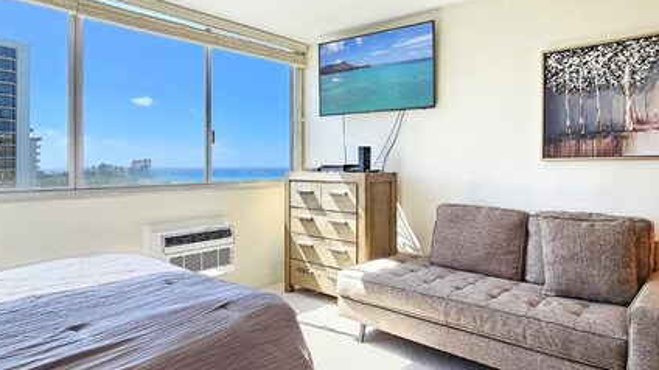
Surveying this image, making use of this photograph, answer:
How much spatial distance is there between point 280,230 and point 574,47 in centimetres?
283

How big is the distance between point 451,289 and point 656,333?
953 mm

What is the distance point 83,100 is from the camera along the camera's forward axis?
2957 mm

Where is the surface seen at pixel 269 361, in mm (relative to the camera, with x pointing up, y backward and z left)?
(-568, -1404, 191)

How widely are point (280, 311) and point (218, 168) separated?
8.17ft

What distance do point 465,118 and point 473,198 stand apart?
0.61 meters

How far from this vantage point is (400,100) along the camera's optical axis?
3.56 m

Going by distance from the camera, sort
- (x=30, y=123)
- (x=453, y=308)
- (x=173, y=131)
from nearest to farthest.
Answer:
(x=453, y=308), (x=30, y=123), (x=173, y=131)

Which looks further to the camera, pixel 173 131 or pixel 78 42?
pixel 173 131

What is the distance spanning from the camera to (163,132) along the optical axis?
3.48 meters

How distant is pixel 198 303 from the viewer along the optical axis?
1.49m

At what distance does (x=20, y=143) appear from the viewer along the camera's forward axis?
8.86ft

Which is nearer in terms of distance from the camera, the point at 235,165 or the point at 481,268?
the point at 481,268

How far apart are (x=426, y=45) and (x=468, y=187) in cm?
116

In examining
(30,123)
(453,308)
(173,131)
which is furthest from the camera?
(173,131)

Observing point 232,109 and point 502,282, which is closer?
point 502,282

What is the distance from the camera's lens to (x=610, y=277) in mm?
2191

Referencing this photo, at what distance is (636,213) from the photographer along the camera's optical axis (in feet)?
8.37

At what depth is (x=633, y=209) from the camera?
8.41 feet

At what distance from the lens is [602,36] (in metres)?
2.62

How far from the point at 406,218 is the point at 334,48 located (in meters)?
1.68

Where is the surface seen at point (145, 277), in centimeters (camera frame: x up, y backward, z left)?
(-39, -185, 77)

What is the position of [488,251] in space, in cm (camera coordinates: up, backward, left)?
(-42, -276, -103)
